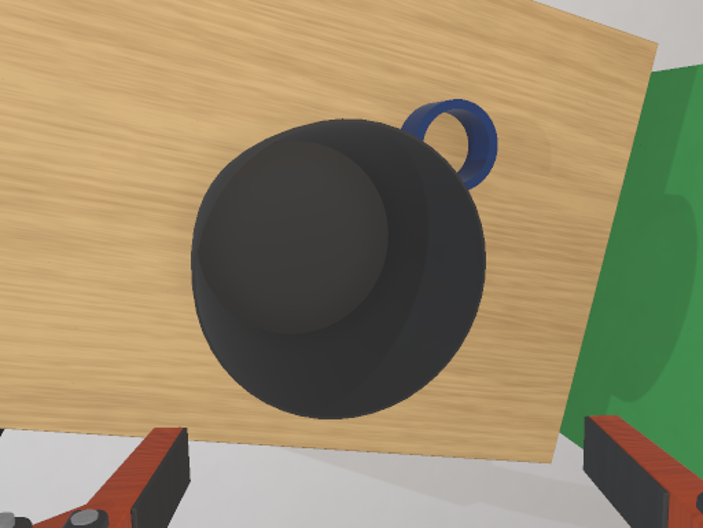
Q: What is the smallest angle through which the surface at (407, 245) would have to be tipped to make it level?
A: 86°
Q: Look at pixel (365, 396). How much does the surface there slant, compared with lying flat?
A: 89°
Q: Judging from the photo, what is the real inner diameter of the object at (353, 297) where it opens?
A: 9.0 in
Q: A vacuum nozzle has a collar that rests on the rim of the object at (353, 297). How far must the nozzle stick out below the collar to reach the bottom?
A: 7.6 in
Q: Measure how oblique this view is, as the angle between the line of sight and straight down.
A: 20°
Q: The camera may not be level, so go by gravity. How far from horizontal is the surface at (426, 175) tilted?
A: 88°
